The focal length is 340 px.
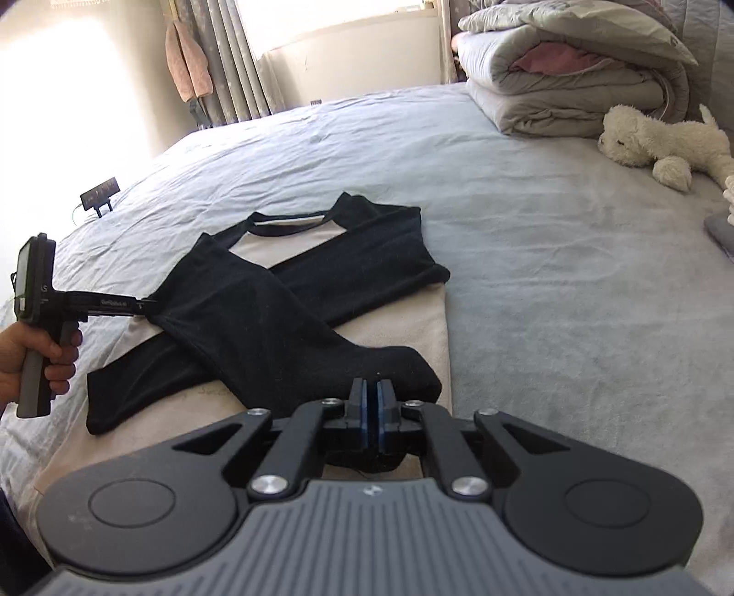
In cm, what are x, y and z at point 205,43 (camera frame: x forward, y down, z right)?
(181.3, -200.4, -126.0)

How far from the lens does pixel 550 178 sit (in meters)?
0.44

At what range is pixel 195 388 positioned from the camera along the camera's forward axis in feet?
0.89

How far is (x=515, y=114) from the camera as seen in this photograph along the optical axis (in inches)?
22.91

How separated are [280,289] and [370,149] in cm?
46.9

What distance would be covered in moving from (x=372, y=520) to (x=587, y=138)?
0.79 metres

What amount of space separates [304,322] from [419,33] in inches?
96.99

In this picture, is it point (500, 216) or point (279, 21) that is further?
point (279, 21)

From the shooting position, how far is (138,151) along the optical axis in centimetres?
184.8

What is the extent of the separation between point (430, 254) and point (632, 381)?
0.23 metres

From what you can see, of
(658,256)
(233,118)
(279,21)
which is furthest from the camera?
(233,118)

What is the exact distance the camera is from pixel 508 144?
1.850 ft

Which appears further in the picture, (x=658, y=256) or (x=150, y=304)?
(x=150, y=304)

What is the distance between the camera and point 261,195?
1.941ft

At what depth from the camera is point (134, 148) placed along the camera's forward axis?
5.937 feet

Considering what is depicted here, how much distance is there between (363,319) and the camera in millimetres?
294

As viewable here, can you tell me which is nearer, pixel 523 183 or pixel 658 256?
pixel 658 256

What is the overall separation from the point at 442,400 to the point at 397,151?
0.54 meters

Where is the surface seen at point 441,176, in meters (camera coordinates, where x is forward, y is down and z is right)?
(0.495, -0.198, 0.111)

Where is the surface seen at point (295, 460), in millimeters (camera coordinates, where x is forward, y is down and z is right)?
(65, 33, -16)

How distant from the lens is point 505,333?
0.26 meters

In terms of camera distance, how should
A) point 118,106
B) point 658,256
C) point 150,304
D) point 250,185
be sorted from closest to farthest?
point 658,256
point 150,304
point 250,185
point 118,106

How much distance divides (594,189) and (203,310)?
0.53 m
